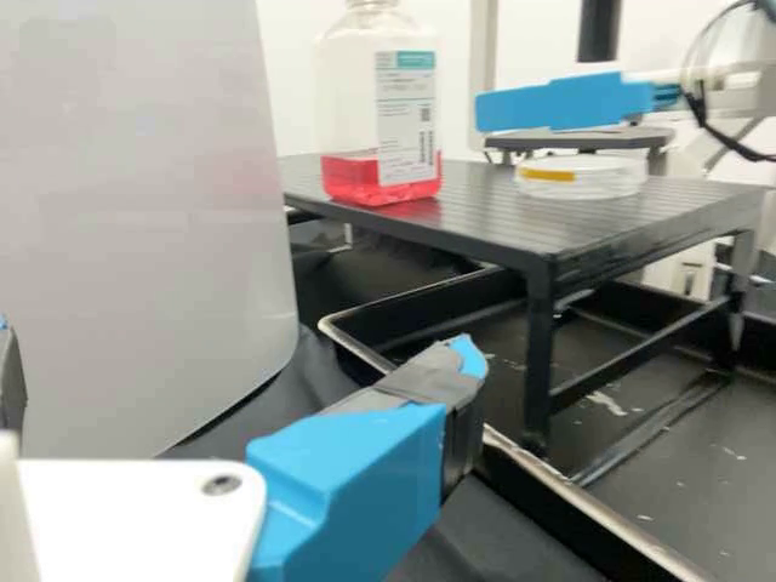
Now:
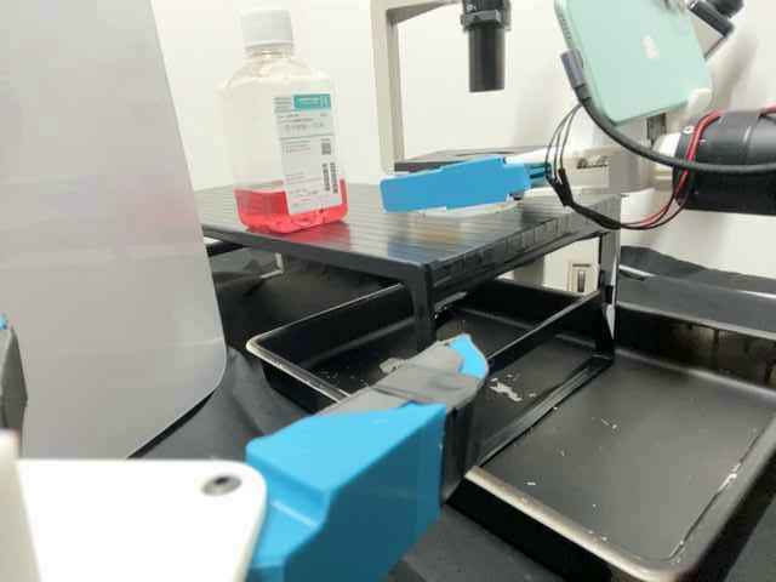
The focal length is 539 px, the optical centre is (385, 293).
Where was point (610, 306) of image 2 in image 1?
[737, 316]
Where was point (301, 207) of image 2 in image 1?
[393, 179]
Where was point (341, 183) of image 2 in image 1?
[437, 155]
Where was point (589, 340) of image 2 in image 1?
[706, 353]
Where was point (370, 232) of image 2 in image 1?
[467, 211]
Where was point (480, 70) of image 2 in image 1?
[592, 38]
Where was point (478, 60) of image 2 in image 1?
[591, 26]
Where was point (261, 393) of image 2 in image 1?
[332, 376]
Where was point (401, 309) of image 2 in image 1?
[478, 298]
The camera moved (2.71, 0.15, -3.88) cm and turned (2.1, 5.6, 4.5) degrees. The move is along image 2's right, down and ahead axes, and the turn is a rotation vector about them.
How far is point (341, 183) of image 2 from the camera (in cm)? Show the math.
In image 1: (437, 155)
Lens distortion: small
Corrected for the turn = (437, 155) rotated by (-2.1, -5.6, -4.5) degrees = (374, 175)
Shift in x = 374 - 341 = 33 px
Pixels from centre = 374 - 385 = -11 px
Depth = (focal length × move right - pixels from centre × move ahead) / shift = (539 × 2.71 - (-11) × (-3.88)) / 33 = (1460.69 - 42.68) / 33 = 1418.01 / 33 = 43.0 cm
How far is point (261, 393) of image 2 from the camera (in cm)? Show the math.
In image 1: (332, 376)
Lens distortion: small
Corrected for the turn = (332, 376) rotated by (-2.1, -5.6, -4.5) degrees = (285, 404)
Shift in x = 285 - 261 = 24 px
Pixels from centre = 285 - 385 = -100 px
Depth = (focal length × move right - pixels from centre × move ahead) / shift = (539 × 2.71 - (-100) × (-3.88)) / 24 = (1460.69 - 388) / 24 = 1072.69 / 24 = 44.7 cm
